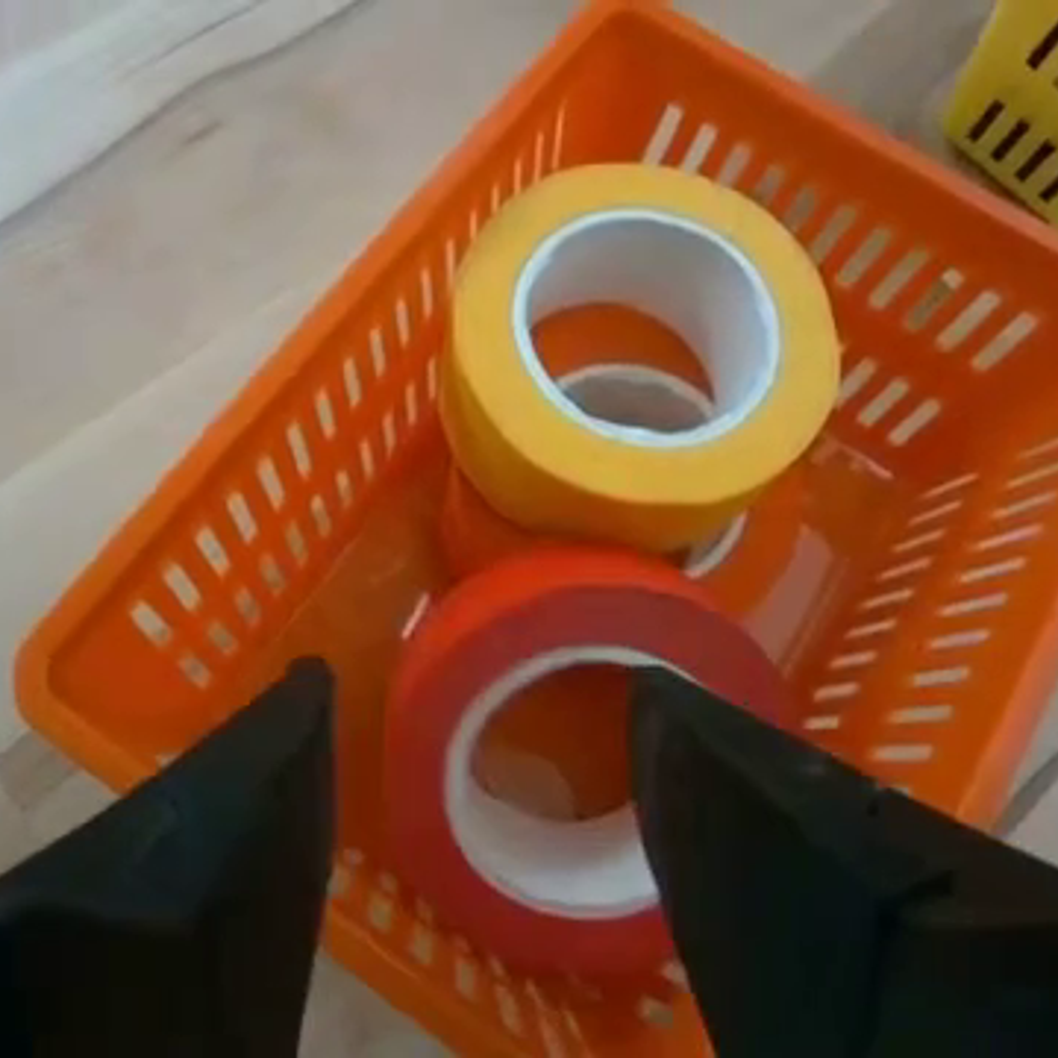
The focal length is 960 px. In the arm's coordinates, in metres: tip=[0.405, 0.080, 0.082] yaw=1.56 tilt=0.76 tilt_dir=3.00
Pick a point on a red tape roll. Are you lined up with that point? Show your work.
Red tape roll: at (553, 739)
Spot straight below the gripper: (452, 743)
Error right in the image ≈ 0.020 m
Error up in the image ≈ 0.004 m
Image right, in the arm's axes = (cos(yaw), sin(yaw)) = (cos(1.56), sin(1.56)) = (0.011, 1.000)
Image up, in the arm's axes = (-sin(yaw), cos(yaw)) = (-1.000, 0.011)
Move = error right · image right + error up · image up = 0.020 · (0.011, 1.000) + 0.004 · (-1.000, 0.011) = (-0.004, 0.020) m
Goal = tip + move = (0.405, 0.080) + (-0.004, 0.020) = (0.401, 0.100) m
Length of the move = √((-0.004)² + 0.020²) = 0.02040 m
Lined up (within 0.02 m)? 0.02040 ≥ 0.02, so no
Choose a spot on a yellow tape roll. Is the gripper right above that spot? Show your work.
Yellow tape roll: at (642, 354)
Spot straight below the gripper: (452, 743)
Error right in the image ≈ 0.033 m
Error up in the image ≈ 0.064 m
Image right, in the arm's axes = (cos(yaw), sin(yaw)) = (cos(1.56), sin(1.56)) = (0.011, 1.000)
Image up, in the arm's axes = (-sin(yaw), cos(yaw)) = (-1.000, 0.011)
Move = error right · image right + error up · image up = 0.033 · (0.011, 1.000) + 0.064 · (-1.000, 0.011) = (-0.064, 0.034) m
Goal = tip + move = (0.405, 0.080) + (-0.064, 0.034) = (0.341, 0.114) m
Length of the move = √((-0.064)² + 0.034²) = 0.072 m
Lined up (within 0.02 m)? 0.072 ≥ 0.02, so no
